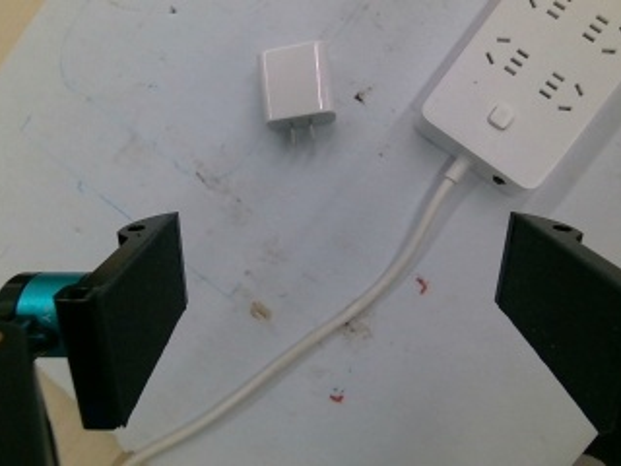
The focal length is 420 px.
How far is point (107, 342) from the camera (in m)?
0.071
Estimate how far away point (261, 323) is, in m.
0.297
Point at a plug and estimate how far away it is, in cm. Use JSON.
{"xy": [297, 86], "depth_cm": 26.9}
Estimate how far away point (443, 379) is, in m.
0.281
